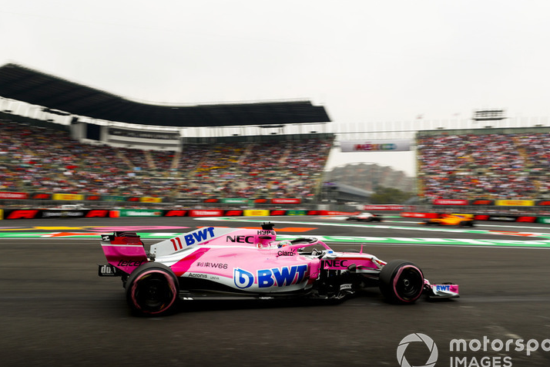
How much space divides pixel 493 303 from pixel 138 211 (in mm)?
24990

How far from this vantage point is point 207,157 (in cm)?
4302

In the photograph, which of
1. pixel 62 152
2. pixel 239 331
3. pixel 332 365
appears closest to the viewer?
pixel 332 365

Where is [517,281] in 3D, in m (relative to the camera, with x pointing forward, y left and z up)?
(7.63, -4.87, -1.96)

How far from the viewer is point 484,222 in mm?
25604

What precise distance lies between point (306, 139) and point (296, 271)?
126 ft

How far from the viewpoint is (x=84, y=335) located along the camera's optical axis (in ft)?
14.2

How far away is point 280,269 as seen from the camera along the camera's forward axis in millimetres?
5427

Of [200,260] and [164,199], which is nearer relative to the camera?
[200,260]

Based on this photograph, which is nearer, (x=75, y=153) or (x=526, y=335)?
(x=526, y=335)

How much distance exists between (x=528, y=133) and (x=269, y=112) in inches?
1029

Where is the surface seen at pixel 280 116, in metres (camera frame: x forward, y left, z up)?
(41.47, -0.63, 7.29)

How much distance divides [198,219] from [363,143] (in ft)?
69.5

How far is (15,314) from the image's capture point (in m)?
5.14

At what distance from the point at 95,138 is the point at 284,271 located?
41905 mm

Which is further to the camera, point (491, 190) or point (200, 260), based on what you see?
point (491, 190)

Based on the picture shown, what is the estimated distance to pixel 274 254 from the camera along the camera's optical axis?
5641 mm

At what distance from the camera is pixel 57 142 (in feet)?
124

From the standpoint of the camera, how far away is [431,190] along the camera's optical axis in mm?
33815

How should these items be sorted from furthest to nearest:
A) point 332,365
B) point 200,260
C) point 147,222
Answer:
point 147,222
point 200,260
point 332,365

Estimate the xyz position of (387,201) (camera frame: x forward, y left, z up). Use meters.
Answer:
(33.35, -9.85, -1.59)

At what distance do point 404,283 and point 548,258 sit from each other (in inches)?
304

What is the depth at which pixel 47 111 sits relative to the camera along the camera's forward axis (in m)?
38.0
